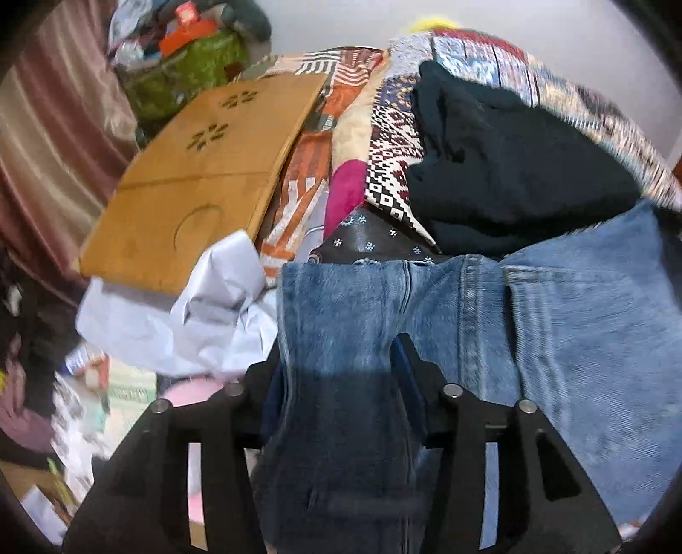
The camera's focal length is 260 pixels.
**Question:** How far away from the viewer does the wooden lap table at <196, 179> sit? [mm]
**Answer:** approximately 287 millimeters

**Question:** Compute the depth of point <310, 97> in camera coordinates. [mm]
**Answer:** approximately 369 millimeters

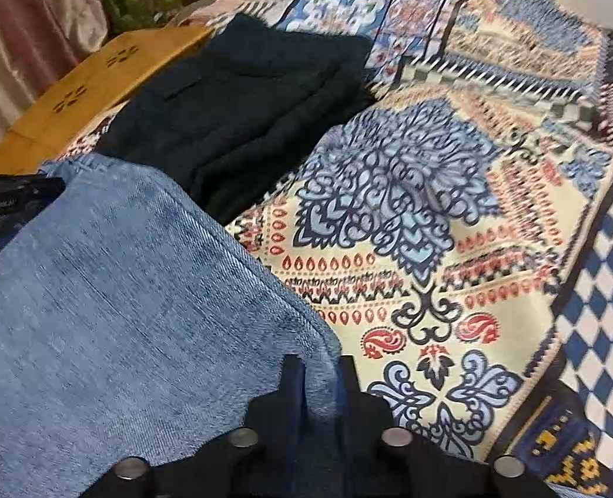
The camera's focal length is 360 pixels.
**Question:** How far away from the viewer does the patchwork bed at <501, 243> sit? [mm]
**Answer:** approximately 138 millimeters

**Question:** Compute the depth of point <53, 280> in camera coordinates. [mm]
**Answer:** approximately 140 millimeters

